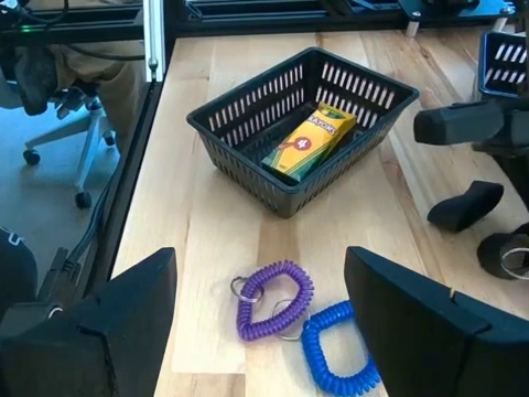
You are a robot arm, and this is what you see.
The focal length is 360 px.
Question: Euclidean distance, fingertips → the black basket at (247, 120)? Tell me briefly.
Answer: Measured at the fingertips, my distance to the black basket at (247, 120) is 0.223 metres.

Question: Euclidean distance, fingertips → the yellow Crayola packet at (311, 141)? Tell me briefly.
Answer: Measured at the fingertips, my distance to the yellow Crayola packet at (311, 141) is 0.213 metres.

